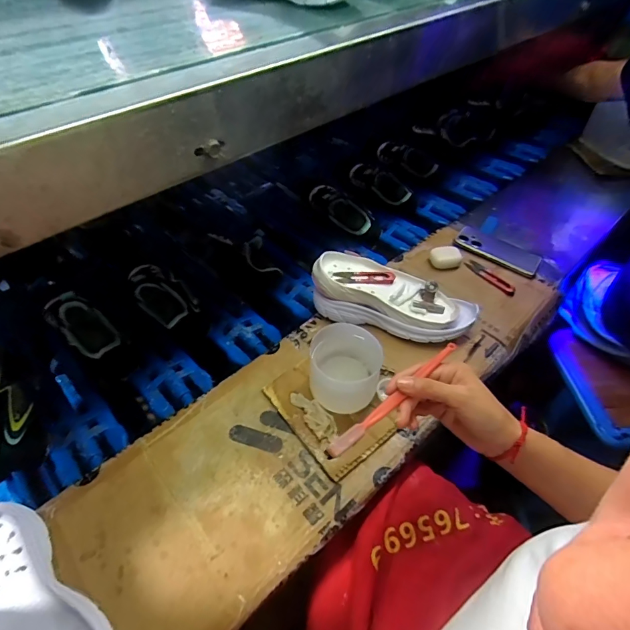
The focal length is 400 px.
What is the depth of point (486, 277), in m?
0.737
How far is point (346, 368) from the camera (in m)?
0.501
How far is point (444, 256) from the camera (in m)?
0.751
